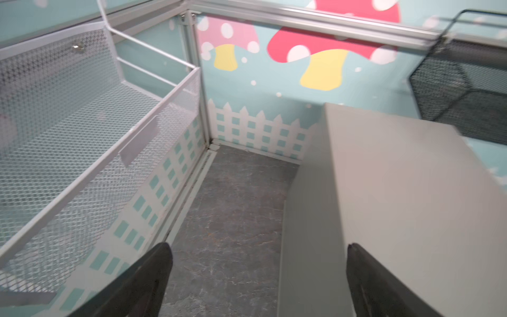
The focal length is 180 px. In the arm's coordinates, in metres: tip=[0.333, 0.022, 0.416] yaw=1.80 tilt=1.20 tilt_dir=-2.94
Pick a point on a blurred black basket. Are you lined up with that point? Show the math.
Blurred black basket: at (463, 90)
Spot straight below the gripper: (239, 308)
Offset right in the picture ~ 0.310 m
Offset up in the picture ~ 0.209 m
Picture right, in the arm's axes = (cos(yaw), sin(yaw)) = (cos(1.80), sin(1.80)) = (-0.227, 0.974)
Picture up, in the arm's axes = (-sin(yaw), cos(yaw)) = (-0.974, -0.227)
Move = offset right * picture right + offset up * picture up = 0.310 * (-0.227, 0.974) + 0.209 * (-0.974, -0.227) = (-0.274, 0.254) m
New position = tip + move = (0.333, 0.022) + (-0.274, 0.254) = (0.059, 0.276) m
Distance to move = sqrt((-0.274)**2 + 0.254**2) = 0.374 m
Lined up (within 0.02 m)? 0.374 >= 0.02, so no
